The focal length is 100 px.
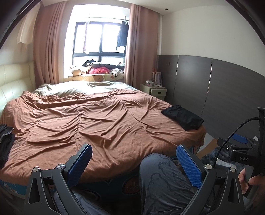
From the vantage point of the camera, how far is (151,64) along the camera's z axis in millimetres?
1945

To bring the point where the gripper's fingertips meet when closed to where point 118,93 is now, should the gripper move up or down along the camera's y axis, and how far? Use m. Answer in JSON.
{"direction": "up", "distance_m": 0.278}

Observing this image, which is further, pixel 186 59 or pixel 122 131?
pixel 186 59

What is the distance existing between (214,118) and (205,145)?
0.453m

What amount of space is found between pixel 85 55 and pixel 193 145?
2785mm

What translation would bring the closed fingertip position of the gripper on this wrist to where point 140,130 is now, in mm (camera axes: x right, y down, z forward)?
(43, 55, 426)

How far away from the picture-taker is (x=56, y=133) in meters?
0.437

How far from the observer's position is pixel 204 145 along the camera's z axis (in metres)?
1.010

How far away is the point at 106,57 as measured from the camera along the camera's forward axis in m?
2.354

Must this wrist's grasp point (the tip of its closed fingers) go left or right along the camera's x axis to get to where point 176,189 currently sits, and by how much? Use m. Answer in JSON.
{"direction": "right", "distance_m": 0.128}

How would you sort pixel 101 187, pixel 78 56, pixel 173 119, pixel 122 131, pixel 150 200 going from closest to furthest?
pixel 150 200 < pixel 101 187 < pixel 122 131 < pixel 173 119 < pixel 78 56

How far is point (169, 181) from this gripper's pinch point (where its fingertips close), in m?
0.233

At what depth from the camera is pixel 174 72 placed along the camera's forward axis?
1668mm

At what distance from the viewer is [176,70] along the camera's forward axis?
5.316ft

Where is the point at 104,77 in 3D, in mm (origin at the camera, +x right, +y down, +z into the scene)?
(-524, -682, 1778)

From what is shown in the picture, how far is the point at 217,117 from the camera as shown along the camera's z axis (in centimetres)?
108.1

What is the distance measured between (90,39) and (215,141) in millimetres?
3336

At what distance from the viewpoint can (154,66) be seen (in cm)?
200.6

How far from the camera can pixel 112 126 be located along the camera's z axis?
0.560 metres

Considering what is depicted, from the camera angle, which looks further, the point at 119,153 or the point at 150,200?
the point at 119,153

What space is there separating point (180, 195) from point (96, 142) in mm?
403

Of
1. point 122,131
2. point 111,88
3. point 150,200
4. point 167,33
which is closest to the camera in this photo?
point 150,200

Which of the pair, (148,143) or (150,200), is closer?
(150,200)

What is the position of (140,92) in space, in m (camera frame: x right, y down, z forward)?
(0.091, -0.267, 1.227)

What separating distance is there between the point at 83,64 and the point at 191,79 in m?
2.371

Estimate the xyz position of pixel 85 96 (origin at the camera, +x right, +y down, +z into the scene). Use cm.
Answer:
(-50.4, -19.3, 100.1)

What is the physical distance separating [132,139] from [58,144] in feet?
1.210
